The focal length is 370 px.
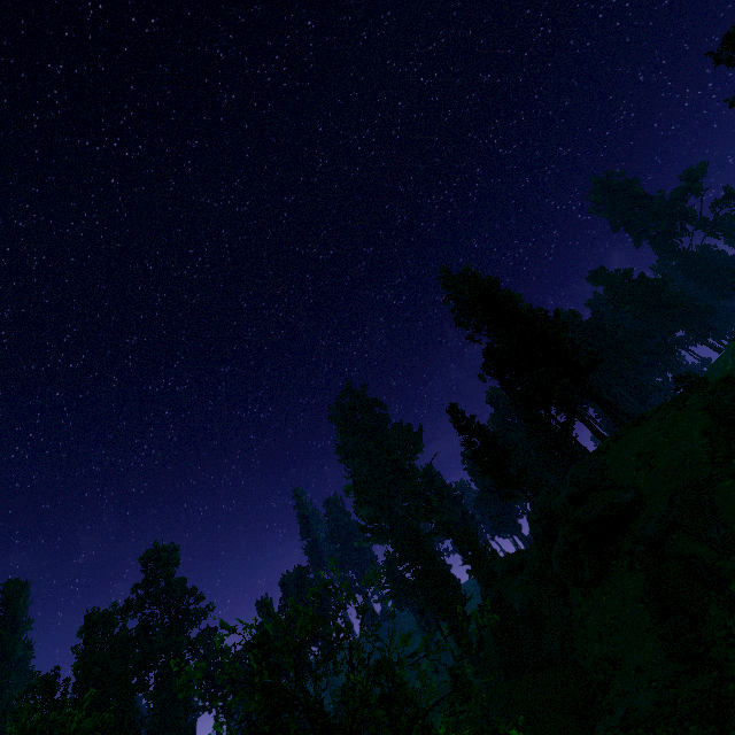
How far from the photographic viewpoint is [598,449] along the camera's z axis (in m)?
25.7

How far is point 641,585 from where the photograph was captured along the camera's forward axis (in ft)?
53.6

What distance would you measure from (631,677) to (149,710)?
86.9m

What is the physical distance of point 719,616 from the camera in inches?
506

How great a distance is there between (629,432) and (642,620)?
9328 mm

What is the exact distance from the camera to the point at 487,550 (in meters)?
57.0

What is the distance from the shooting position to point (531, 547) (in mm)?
33750

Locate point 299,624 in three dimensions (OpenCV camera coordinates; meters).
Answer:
(-1.46, 5.49, 7.86)

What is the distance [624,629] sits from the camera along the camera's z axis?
55.4ft

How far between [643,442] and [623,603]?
776cm

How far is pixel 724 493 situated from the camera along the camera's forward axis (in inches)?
568

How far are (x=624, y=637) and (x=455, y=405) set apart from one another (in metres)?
29.3

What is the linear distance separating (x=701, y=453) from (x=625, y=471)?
12.3ft

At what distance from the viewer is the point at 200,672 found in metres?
7.38

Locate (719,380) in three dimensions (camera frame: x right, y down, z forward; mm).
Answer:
(17555, 659, 18328)

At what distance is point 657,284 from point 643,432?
3081 inches

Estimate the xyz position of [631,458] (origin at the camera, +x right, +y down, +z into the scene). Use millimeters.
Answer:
(13739, 4759, 19156)

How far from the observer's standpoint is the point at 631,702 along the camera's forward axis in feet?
47.7
